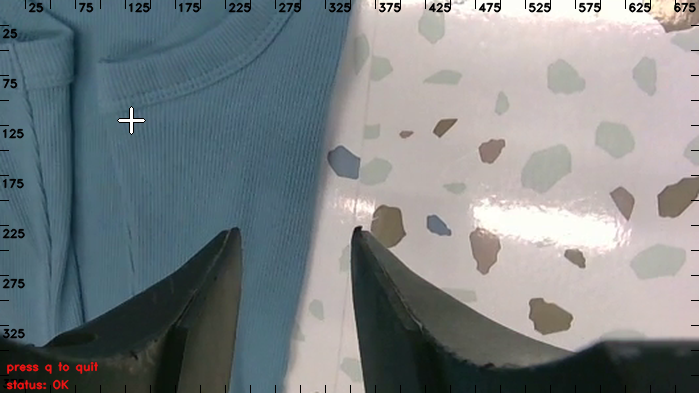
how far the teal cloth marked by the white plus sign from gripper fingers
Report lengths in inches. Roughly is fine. 4
